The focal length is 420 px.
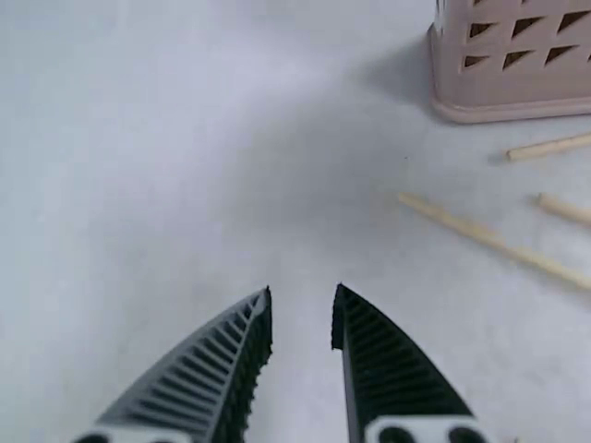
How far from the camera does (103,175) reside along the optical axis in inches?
9.25

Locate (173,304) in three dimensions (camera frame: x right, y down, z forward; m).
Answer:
(-0.058, 0.038, 0.198)

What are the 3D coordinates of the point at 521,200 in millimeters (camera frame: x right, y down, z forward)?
(95, -9, 176)

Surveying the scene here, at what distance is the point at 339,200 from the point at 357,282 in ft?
0.131

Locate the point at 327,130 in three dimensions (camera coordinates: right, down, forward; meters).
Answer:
(0.016, -0.047, 0.211)

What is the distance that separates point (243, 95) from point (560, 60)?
14.9 cm

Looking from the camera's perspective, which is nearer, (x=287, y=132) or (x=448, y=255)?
(x=448, y=255)

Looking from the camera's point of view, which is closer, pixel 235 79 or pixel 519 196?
pixel 519 196

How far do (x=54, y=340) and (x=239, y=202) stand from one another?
0.114 m

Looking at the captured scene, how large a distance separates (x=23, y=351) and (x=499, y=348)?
22.0cm

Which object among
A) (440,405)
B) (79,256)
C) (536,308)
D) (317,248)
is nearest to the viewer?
(440,405)

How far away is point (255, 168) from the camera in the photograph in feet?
0.699

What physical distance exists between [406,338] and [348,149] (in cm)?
11.7

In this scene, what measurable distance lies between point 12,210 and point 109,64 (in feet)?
0.351

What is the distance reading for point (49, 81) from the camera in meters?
0.273

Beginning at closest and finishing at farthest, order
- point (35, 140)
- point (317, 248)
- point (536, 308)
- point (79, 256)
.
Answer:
point (536, 308) < point (317, 248) < point (79, 256) < point (35, 140)

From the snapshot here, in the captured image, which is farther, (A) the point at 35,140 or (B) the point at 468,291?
(A) the point at 35,140

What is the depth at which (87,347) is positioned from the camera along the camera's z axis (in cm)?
20.1

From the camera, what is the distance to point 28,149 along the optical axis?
10.08 inches

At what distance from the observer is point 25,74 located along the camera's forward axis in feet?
0.924

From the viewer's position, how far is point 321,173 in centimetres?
20.3

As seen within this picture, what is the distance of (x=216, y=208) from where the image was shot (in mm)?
211

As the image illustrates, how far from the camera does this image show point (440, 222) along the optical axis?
181 mm
